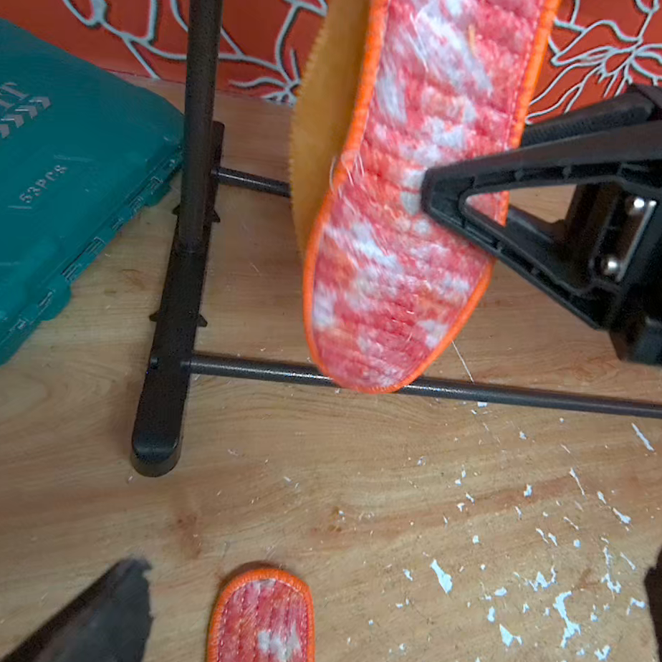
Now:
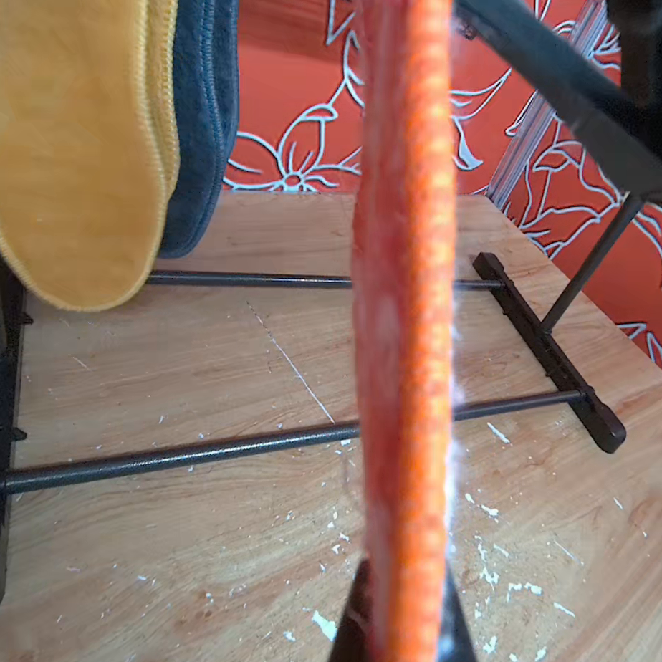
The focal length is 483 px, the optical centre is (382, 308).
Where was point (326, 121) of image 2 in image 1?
hidden
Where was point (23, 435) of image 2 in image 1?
[204, 322]
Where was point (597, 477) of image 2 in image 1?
out of view
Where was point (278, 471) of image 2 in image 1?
[415, 416]
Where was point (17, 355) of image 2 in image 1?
[206, 249]
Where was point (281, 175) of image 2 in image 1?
hidden
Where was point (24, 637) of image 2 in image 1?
[191, 499]
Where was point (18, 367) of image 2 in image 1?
[206, 261]
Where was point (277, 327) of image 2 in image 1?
hidden
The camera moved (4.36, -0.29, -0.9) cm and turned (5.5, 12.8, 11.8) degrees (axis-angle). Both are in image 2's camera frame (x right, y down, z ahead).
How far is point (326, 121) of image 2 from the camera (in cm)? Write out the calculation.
Same point in image 1: hidden, so can't triangulate
Depth by eye ≈ 66.1 cm
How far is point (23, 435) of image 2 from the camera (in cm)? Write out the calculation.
Same point in image 1: (204, 322)
Lens distortion: small, but non-square pixels can throw off triangulation
Depth by eye ≈ 32.5 cm
